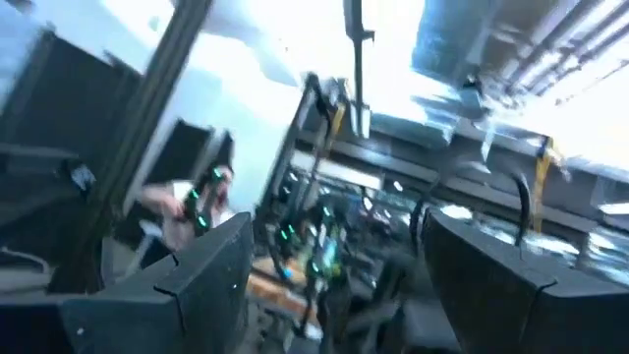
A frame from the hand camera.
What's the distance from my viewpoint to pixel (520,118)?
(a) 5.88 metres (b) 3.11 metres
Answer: b
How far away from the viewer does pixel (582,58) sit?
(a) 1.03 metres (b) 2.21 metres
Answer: b
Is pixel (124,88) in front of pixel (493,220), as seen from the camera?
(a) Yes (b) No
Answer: a
